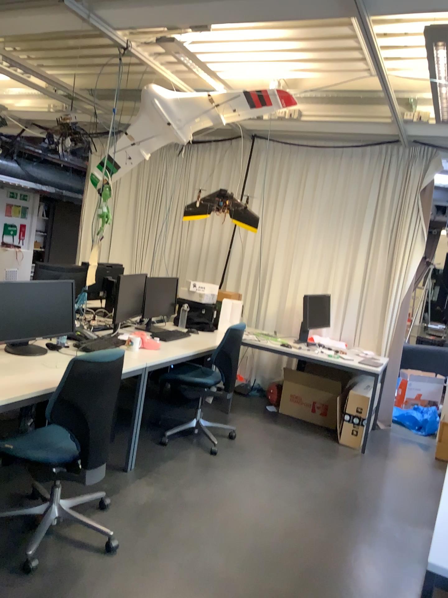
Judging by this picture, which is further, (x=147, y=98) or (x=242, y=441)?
(x=242, y=441)

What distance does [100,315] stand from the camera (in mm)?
4273

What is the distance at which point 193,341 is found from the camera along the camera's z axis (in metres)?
4.06

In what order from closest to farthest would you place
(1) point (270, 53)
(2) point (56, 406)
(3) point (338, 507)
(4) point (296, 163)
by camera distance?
1. (2) point (56, 406)
2. (3) point (338, 507)
3. (1) point (270, 53)
4. (4) point (296, 163)

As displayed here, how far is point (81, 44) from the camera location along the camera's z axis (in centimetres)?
325

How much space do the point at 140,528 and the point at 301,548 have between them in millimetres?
877

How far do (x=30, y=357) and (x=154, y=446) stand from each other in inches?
50.0

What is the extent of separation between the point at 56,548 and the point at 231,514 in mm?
1023

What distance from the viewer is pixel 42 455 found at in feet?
7.74

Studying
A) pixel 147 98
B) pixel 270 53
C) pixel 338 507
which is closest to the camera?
pixel 338 507

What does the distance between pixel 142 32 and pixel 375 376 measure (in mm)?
3311

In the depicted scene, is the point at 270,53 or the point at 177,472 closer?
the point at 177,472

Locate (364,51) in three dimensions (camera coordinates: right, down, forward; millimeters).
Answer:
(999, -1765, 3572)

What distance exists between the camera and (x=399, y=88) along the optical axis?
4188 mm

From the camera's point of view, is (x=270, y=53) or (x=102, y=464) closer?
(x=102, y=464)

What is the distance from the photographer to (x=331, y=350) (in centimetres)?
460

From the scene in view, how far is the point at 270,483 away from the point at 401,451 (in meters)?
1.69

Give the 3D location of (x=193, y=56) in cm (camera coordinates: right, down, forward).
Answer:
(-23, -174, 359)

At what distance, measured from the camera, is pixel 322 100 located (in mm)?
4523

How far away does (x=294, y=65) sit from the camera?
14.0 ft

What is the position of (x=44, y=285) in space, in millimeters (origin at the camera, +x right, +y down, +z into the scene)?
(-1128, -76, 3104)

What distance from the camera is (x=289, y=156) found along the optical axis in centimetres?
487

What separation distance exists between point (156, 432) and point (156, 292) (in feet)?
4.28
